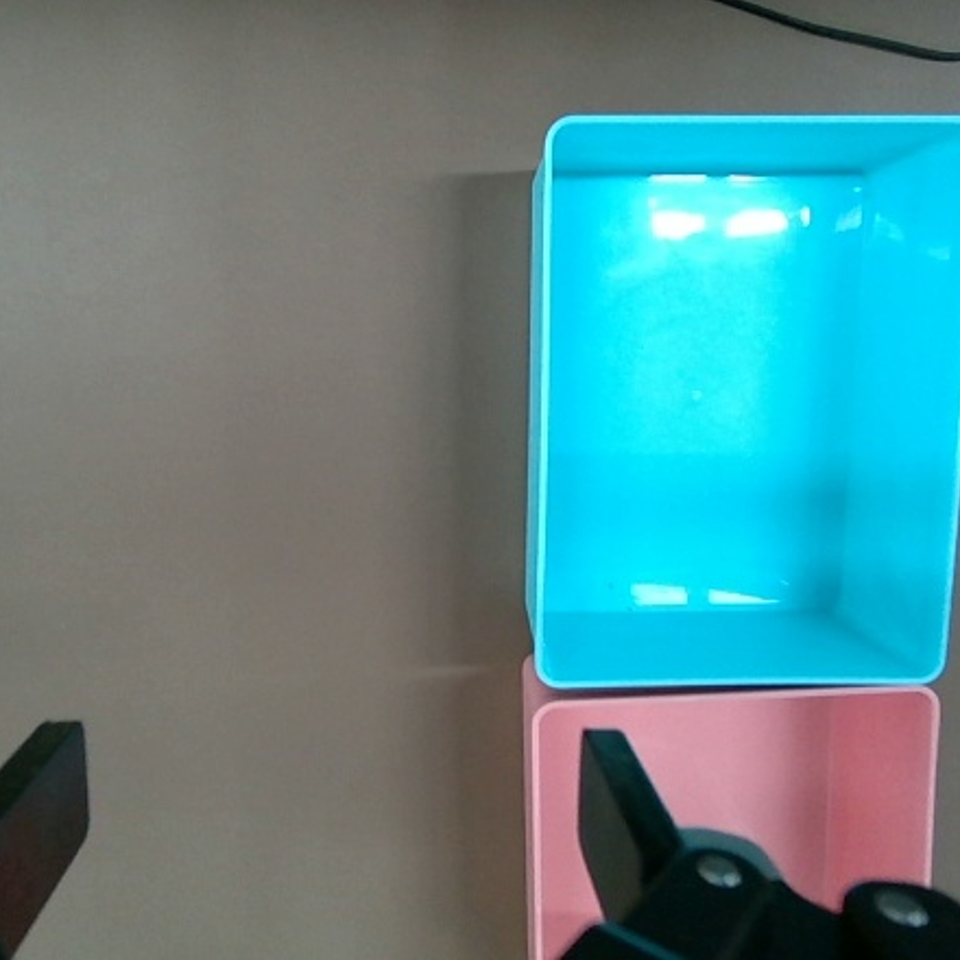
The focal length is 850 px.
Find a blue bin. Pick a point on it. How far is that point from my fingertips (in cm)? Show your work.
Where the fingertips would meet: at (340, 747), depth: about 16.4 cm
Blue bin: at (756, 282), depth: about 55.6 cm
Ahead = object depth - fingertip depth = 55.6 - 16.4 = 39.2 cm
Right of the fingertips: about 24.9 cm
Down from the fingertips: about -16.4 cm
Distance = sqrt(ahead^2 + right^2 + down^2) = sqrt(39.2^2 + 24.9^2 + (-16.4)^2) = 49.3 cm
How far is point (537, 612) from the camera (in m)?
0.485
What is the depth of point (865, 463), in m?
0.555
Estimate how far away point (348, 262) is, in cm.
55.3
